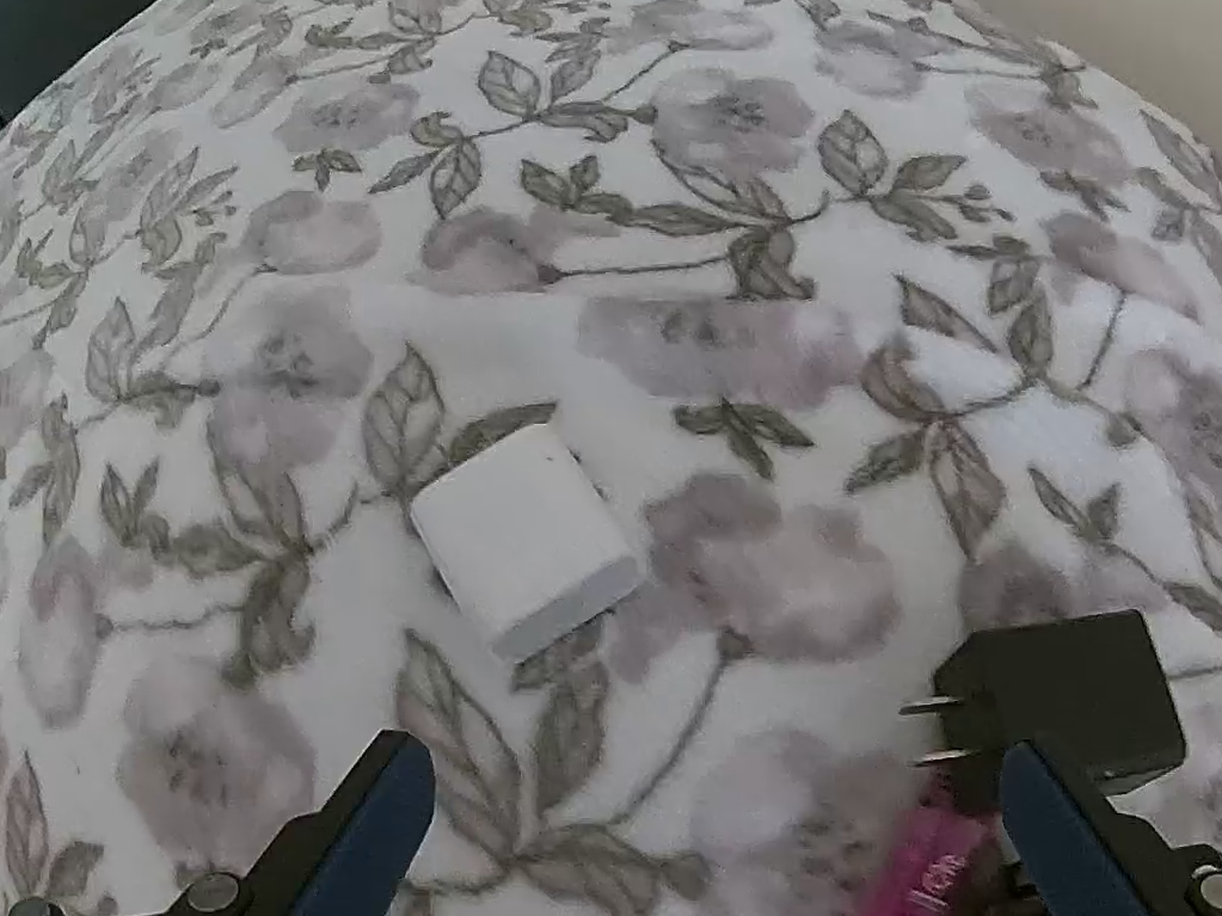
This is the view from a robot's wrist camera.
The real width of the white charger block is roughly 4 centimetres.
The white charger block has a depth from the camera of 16 centimetres.
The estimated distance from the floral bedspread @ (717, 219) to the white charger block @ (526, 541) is 13 centimetres.
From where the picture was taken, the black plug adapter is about 14 centimetres away.
